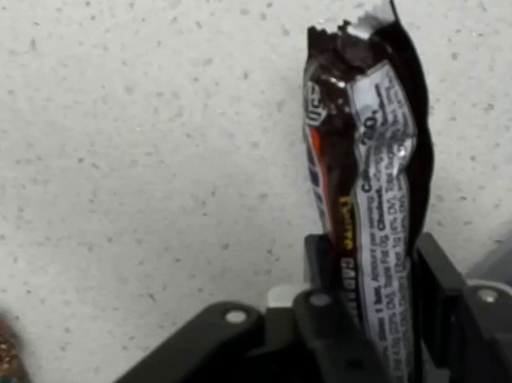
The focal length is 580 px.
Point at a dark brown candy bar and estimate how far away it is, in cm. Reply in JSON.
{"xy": [367, 102], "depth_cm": 13.6}
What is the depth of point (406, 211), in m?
0.145
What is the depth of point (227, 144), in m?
0.214
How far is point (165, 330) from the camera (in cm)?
23.7
